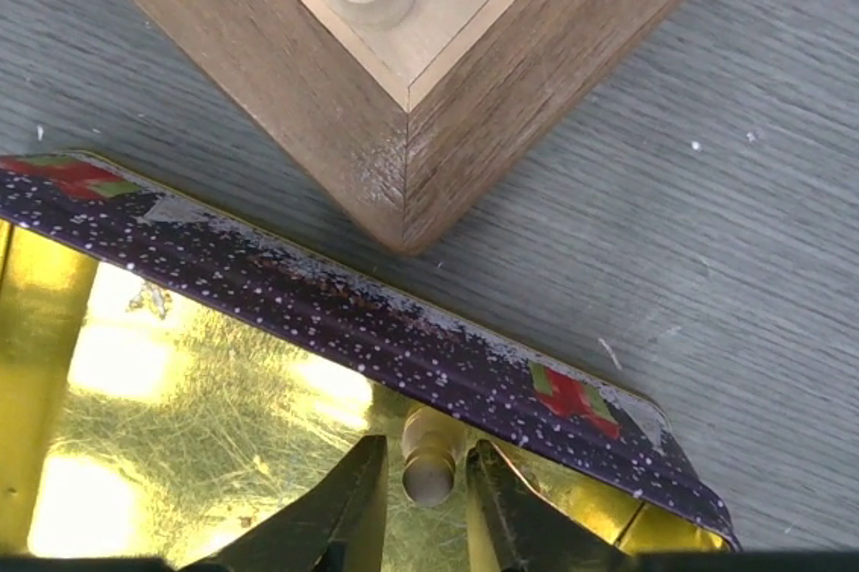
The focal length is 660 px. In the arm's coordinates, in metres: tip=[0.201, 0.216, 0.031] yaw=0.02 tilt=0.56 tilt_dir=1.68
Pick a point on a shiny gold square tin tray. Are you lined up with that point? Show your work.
Shiny gold square tin tray: at (100, 367)
Spot straight below the gripper: (422, 451)
Offset right in the image ≈ -0.084 m
Offset up in the image ≈ 0.014 m
Image right, in the arm's axes = (cos(yaw), sin(yaw)) = (cos(0.02), sin(0.02)) = (1.000, 0.020)
Image up, in the arm's axes = (-sin(yaw), cos(yaw)) = (-0.020, 1.000)
Move = offset right × image right + offset up × image up = -0.084 × (1.000, 0.020) + 0.014 × (-0.020, 1.000) = (-0.084, 0.012) m
Goal = tip + move = (0.201, 0.216) + (-0.084, 0.012) = (0.117, 0.228) m
Length of the move = √((-0.084)² + 0.012²) = 0.085 m
Lined up (within 0.02 m)? 0.085 ≥ 0.02, so no
